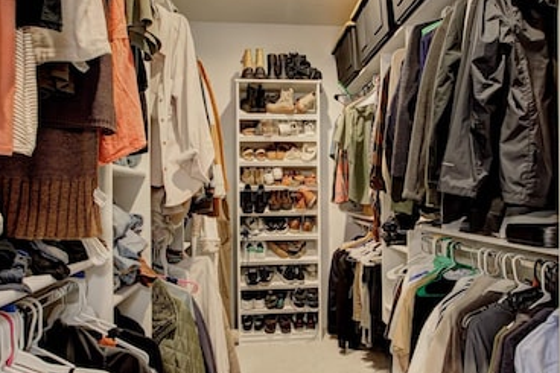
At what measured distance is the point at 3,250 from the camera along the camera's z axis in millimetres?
876

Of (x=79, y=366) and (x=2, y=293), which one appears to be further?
(x=79, y=366)

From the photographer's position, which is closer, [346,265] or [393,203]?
[393,203]

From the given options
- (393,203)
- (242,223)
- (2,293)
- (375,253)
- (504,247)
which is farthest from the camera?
(242,223)

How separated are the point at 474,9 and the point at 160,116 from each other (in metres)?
1.12

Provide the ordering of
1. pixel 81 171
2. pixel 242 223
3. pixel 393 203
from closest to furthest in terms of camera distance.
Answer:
pixel 81 171 < pixel 393 203 < pixel 242 223

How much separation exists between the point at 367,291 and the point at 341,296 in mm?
368

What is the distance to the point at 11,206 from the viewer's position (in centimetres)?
100

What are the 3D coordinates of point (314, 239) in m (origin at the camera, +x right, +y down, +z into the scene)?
(0.28, 0.43, 3.51)

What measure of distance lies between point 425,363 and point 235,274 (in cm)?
239

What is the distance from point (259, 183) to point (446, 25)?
87.9 inches

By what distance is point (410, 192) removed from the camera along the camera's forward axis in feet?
5.03

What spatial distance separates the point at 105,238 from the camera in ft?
4.61

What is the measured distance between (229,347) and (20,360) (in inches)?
60.0

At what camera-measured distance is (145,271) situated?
169 centimetres

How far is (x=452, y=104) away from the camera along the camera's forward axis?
4.36 feet

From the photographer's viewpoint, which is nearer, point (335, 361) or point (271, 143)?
point (335, 361)

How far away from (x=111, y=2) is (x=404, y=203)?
1377mm

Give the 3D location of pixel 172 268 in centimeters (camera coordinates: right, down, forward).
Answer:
(-52, 41, 220)

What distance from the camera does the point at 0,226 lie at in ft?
2.94

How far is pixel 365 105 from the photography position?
2.71m

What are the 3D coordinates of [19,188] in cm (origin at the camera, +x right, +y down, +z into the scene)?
(-57, 0, 100)

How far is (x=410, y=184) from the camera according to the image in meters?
1.53
